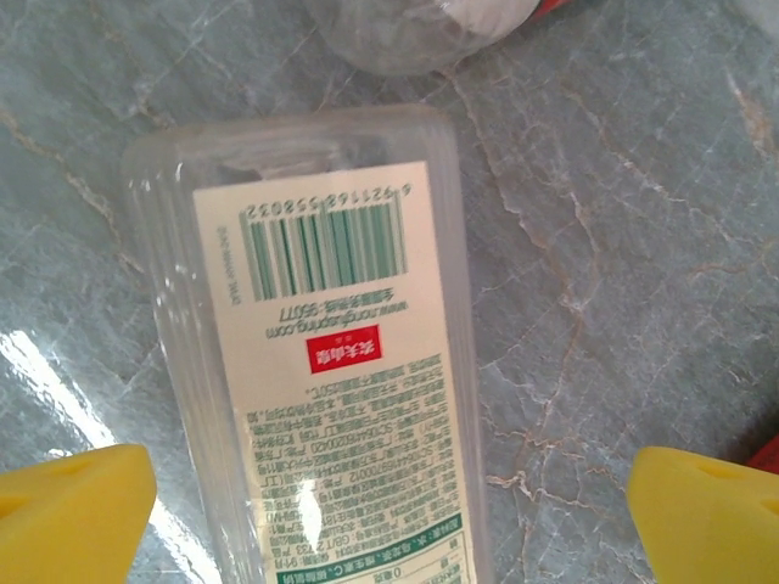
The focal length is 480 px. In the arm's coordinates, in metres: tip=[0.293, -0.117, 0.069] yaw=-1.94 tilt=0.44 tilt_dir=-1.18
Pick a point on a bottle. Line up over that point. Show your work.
Bottle: pixel (387, 37)
Where the gripper would land: (330, 377)
Offset right in the picture ≈ 0.021 m
Offset up in the picture ≈ 0.101 m
Picture right, in the arm's axes = (cos(yaw), sin(yaw)) = (cos(-1.94), sin(-1.94)) = (-0.361, -0.933)
Picture up, in the arm's axes = (-sin(yaw), cos(yaw)) = (0.933, -0.361)
Move = offset right × picture right + offset up × picture up = 0.021 × (-0.361, -0.933) + 0.101 × (0.933, -0.361) = (0.087, -0.056) m
Target = tip + move = (0.293, -0.117) + (0.087, -0.056) = (0.380, -0.173) m
Distance to move = √(0.087² + (-0.056)²) = 0.103 m
Lined up before moving (within 0.02 m)? 0.103 ≥ 0.02, so no
